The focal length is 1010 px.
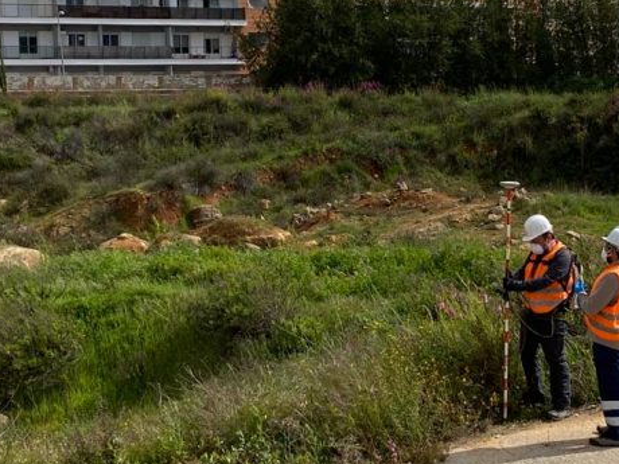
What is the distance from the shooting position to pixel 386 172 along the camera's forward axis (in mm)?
26031

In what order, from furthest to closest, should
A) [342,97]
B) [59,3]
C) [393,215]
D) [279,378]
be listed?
[59,3] → [342,97] → [393,215] → [279,378]

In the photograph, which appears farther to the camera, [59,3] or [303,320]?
[59,3]

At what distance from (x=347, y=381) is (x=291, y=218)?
14.7 m

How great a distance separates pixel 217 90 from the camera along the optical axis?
31187 mm

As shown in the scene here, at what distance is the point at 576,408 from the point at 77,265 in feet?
32.7

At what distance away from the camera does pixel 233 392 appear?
28.1 ft

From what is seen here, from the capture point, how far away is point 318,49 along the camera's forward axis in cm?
3394

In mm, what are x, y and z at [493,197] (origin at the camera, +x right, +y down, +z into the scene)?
(4269, -813, 23360)

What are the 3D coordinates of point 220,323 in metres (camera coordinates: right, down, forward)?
(-1.09, 1.11, 12.38)

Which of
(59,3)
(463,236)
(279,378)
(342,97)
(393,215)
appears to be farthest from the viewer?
(59,3)

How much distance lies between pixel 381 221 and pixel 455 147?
618 centimetres

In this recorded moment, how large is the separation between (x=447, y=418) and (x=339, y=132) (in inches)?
802

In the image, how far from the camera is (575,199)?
818 inches

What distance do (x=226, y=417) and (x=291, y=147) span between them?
65.3 ft

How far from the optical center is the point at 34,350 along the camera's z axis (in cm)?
1219

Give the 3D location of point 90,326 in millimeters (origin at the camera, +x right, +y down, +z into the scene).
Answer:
(-2841, 1223, 13264)

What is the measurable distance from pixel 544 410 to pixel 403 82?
1059 inches

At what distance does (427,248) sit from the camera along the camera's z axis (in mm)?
15374

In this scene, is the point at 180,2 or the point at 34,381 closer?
the point at 34,381

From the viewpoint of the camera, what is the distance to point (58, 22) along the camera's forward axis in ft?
186

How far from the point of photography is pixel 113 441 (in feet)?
24.3

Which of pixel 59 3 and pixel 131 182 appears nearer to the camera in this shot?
pixel 131 182
